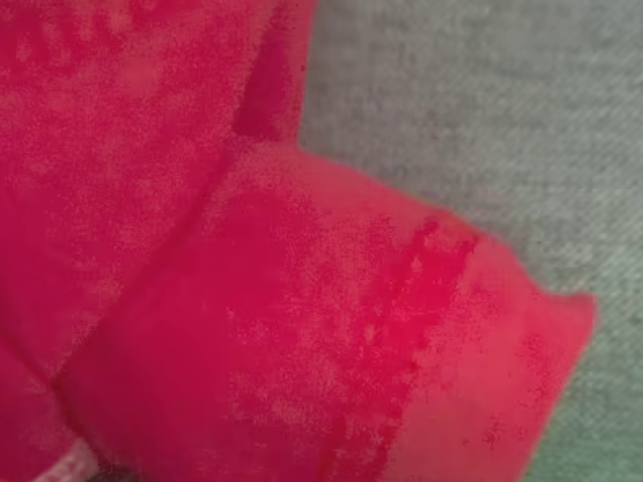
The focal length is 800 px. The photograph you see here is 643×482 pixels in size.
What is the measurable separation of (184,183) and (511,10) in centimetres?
4.4

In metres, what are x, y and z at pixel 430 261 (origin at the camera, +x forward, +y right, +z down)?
(0.089, 0.012, 0.002)

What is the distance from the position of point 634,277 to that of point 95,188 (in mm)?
62

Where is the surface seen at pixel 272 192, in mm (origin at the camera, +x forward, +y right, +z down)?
(92, -6, -5)

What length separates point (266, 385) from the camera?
8.8cm

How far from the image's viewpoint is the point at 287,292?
0.291 feet

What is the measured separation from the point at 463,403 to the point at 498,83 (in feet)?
0.125

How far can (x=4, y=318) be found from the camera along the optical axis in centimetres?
8.9

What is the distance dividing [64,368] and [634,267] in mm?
67

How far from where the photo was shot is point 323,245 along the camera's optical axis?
90mm

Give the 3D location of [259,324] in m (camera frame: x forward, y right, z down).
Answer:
(0.088, -0.007, 0.009)

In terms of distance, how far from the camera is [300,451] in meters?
0.088

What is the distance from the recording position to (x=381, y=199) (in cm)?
9.1

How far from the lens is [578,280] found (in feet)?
0.313

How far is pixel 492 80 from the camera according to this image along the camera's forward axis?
99mm

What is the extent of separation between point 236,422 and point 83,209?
29mm

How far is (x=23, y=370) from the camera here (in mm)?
90

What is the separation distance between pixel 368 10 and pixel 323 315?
1.51 inches
